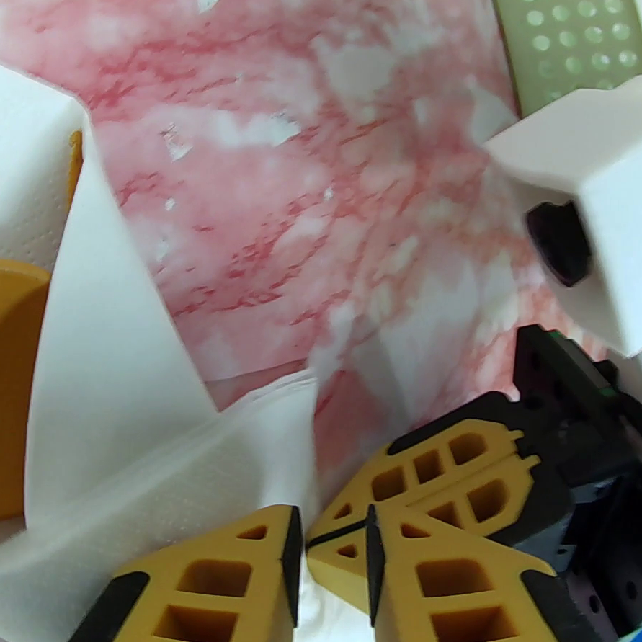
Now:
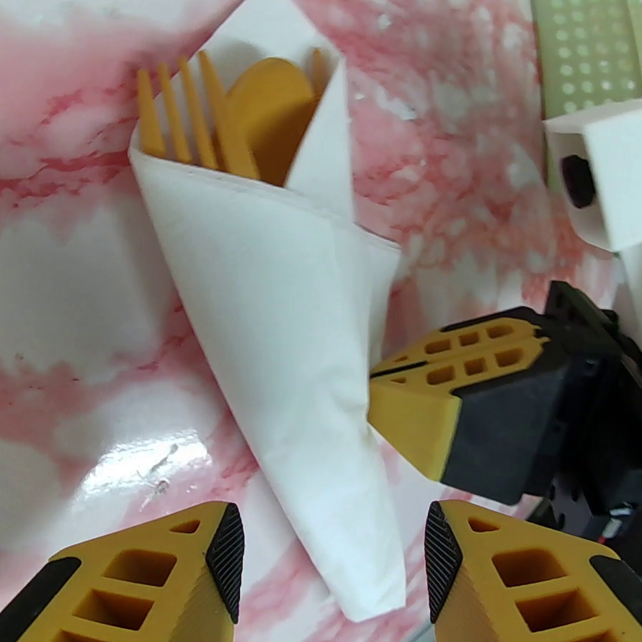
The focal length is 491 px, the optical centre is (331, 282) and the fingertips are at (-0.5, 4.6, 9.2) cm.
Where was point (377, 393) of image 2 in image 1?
[321, 574]
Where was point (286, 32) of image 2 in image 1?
[1, 141]
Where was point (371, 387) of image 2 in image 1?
[310, 564]
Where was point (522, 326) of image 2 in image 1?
[498, 436]
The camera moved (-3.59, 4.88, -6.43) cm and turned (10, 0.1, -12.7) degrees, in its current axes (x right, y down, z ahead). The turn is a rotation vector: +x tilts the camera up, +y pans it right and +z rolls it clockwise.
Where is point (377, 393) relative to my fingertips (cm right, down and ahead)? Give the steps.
Same point in image 1: (321, 574)
Lens distortion: too large to triangulate
Depth by eye ≈ 16.2 cm
Right of the camera ≈ 1.6 cm
Down from the camera ≈ 3.8 cm
Offset = (right, down, depth) − fingertips = (1.6, 3.8, 16.2) − (-0.5, 4.6, 9.2) = (2.1, -0.8, 7.0) cm
Is that point where the fingertips would close? no
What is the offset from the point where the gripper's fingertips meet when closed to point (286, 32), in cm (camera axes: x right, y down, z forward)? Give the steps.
Same point in image 1: (1, 141)
Lens distortion: too large to triangulate
Depth by eye ≈ 13.3 cm
Right of the camera ≈ -1.4 cm
Down from the camera ≈ -7.6 cm
Offset = (right, down, depth) − fingertips = (-1.4, -7.6, 13.3) − (-0.5, 4.6, 9.2) = (-0.9, -12.2, 4.1) cm
Is that point where the fingertips would close? no
